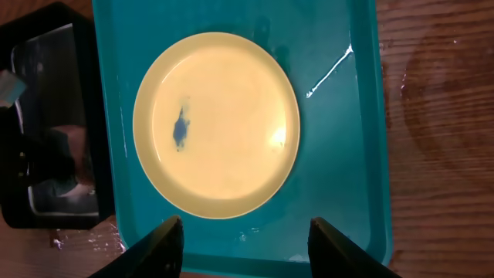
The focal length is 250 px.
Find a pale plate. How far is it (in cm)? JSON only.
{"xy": [217, 120], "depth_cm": 26.7}
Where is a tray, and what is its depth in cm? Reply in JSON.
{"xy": [316, 34], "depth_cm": 23.0}
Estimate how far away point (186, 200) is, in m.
0.278
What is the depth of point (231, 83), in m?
0.259
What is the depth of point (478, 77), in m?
0.194
